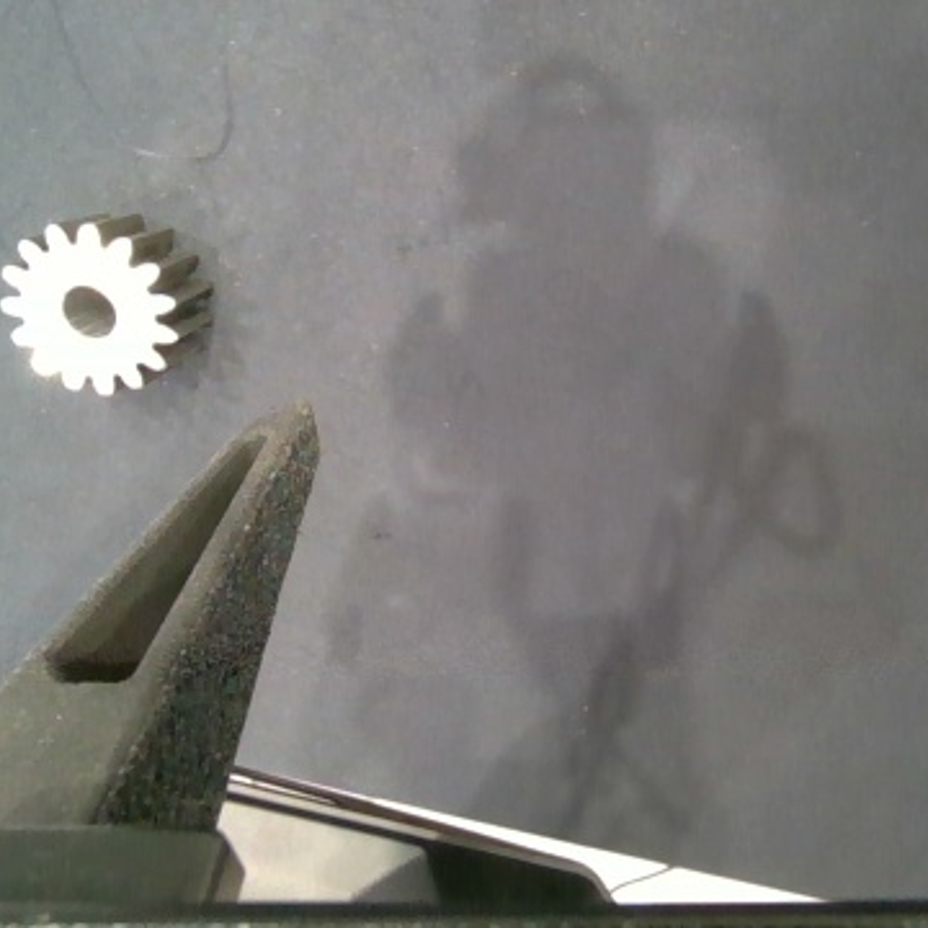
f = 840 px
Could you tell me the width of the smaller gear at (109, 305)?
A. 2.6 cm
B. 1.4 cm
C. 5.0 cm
C. 5.0 cm

